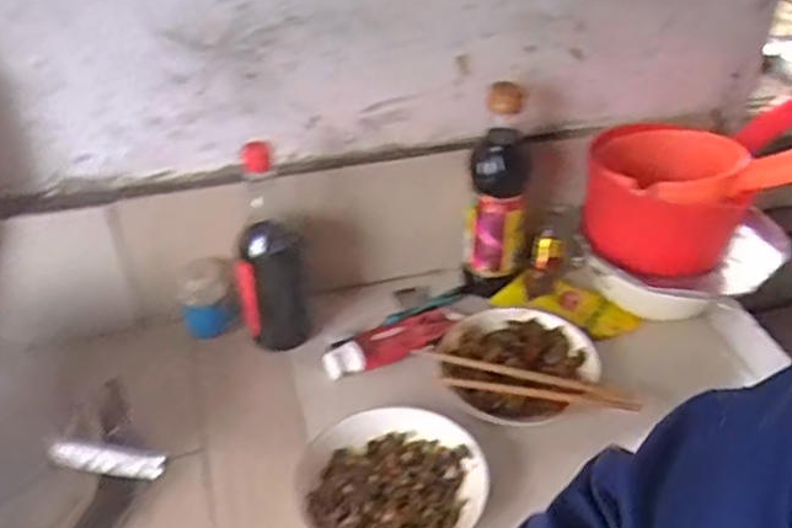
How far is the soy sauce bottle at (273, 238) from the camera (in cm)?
82.9
